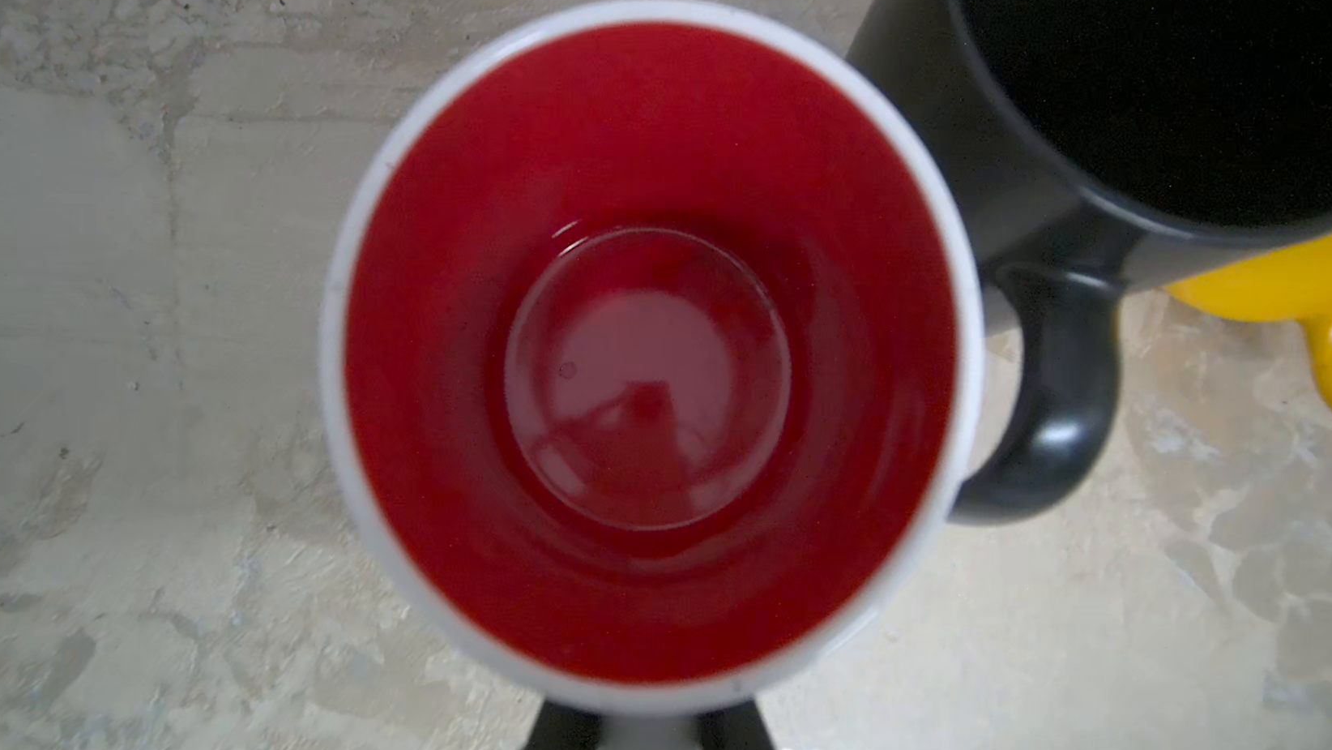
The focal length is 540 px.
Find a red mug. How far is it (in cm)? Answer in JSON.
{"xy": [596, 406], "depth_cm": 13.4}
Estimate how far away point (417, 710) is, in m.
0.15
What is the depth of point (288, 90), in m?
0.18
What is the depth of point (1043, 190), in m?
0.08
